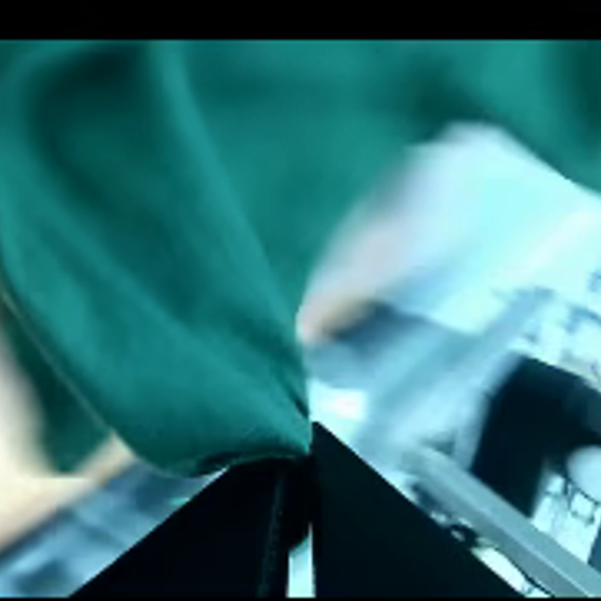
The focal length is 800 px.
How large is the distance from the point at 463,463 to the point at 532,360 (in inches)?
4.31

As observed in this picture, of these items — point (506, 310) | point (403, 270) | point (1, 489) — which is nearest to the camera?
point (1, 489)

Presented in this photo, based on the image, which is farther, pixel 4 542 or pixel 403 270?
pixel 403 270

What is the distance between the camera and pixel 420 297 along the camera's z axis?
1.772 feet

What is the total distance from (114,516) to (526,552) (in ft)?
0.869

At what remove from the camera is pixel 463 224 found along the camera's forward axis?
0.562 m

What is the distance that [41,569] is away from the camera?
1.002 feet

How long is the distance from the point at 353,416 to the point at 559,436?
24.2cm

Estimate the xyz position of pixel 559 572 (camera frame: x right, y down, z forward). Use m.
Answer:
(0.151, 0.159, 0.459)

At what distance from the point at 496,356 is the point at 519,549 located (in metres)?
0.240

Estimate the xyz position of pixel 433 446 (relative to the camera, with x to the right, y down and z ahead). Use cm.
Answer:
(9.7, 10.7, 58.3)

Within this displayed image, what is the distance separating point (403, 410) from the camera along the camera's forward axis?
1.903ft

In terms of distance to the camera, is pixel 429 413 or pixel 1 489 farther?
pixel 429 413

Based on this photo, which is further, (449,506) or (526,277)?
(526,277)

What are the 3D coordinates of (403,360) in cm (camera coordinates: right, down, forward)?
(6.9, 4.0, 53.2)

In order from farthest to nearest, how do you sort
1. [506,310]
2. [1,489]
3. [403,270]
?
[506,310] → [403,270] → [1,489]

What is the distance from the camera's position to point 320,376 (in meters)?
0.447

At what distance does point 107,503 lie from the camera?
328mm

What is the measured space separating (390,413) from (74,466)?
0.294m

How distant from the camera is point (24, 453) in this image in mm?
280

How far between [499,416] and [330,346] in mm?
278

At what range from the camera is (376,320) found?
19.39 inches

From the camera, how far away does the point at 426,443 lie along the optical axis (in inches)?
22.36
